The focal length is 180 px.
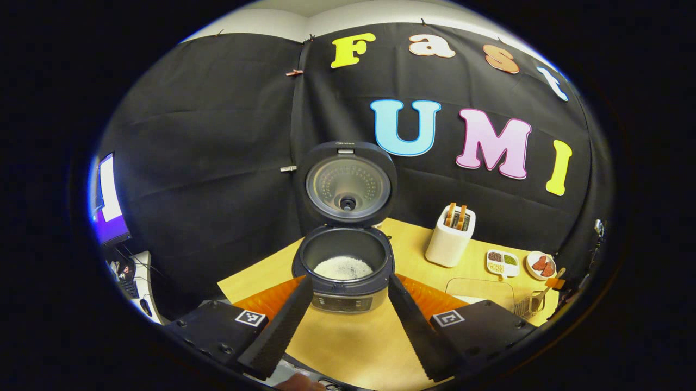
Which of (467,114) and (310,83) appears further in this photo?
(310,83)

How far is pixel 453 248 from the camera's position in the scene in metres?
0.461

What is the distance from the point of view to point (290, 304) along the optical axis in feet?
0.290

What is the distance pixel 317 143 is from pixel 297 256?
30.84 inches

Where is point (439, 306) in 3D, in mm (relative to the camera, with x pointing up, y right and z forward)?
(-75, 55, 78)

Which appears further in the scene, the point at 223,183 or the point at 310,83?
the point at 310,83

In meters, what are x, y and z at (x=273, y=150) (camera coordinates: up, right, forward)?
(0.320, -0.449, 0.891)

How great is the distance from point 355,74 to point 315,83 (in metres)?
0.252

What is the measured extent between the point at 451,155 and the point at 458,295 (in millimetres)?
612

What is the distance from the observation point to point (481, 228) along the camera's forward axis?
64.2 cm

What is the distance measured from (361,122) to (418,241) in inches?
27.10

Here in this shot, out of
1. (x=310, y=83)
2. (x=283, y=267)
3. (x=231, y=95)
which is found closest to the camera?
(x=283, y=267)

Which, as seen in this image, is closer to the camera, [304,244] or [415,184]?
[304,244]

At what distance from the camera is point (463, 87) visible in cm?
47.3

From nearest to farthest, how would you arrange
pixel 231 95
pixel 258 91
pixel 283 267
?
1. pixel 283 267
2. pixel 231 95
3. pixel 258 91

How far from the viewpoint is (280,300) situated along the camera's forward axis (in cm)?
9.2

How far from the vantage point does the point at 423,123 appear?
647 millimetres

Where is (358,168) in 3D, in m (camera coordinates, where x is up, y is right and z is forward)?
(0.080, 0.016, 0.378)

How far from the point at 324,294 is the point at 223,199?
775 mm

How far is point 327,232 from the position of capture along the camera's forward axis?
1.510 feet

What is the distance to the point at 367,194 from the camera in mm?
432

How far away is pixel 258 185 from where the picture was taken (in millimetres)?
876

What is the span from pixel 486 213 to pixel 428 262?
391 millimetres
